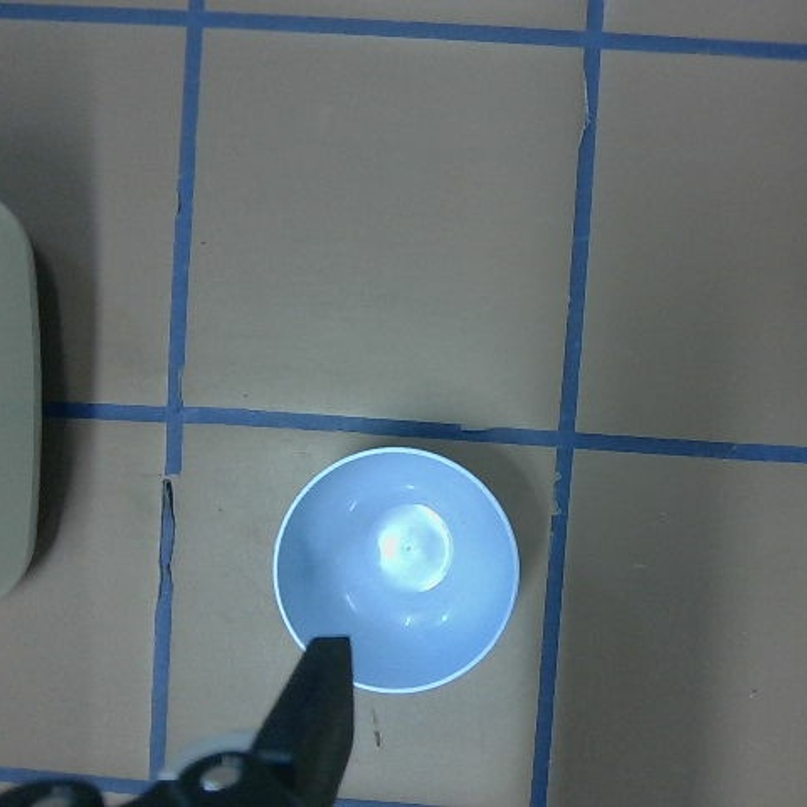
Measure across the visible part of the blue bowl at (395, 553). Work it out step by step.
True size: about 13.6 cm
Edges: (296, 497), (499, 638)
Apparent size = sqrt((499 - 296)^2 + (638 - 497)^2) = 247 px
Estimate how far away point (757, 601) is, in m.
0.48
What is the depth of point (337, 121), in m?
0.47
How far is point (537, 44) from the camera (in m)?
0.47
